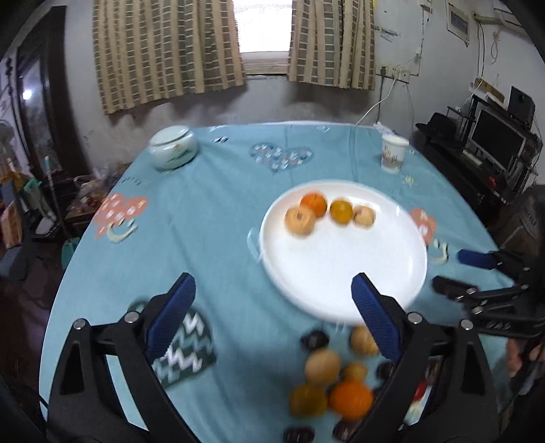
**Question:** Checking: how far is the tan fruit at (300, 220) from my camera right now?
**Answer:** 30.3 centimetres, roughly.

**Question:** Not the length, the width: how wide is the yellow-orange fruit at (341, 211)?
**Answer:** Just about 3.8 centimetres.

**Question:** Which is nearer in depth, the white plate at (341, 273) or the lidded ceramic jar at (174, 151)?
**Answer:** The white plate sits closer.

